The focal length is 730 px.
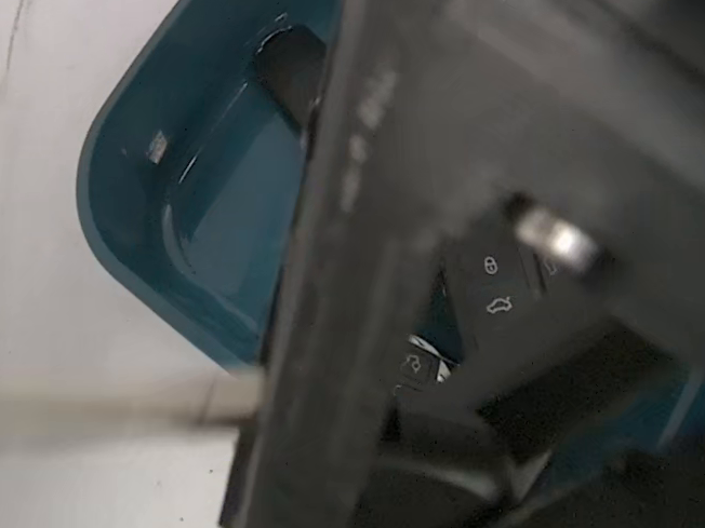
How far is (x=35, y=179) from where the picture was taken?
1.087ft

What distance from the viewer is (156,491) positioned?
297 mm

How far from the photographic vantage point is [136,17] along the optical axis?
34.9cm

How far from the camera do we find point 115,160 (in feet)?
0.963

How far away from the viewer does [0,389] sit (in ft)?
1.016

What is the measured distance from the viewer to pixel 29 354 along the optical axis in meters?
0.312

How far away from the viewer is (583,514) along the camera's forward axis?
8.1 centimetres

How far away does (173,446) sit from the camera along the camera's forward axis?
0.987 ft

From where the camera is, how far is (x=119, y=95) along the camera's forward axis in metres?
0.284

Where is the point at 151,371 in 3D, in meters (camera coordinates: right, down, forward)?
(-0.086, 0.041, 0.309)
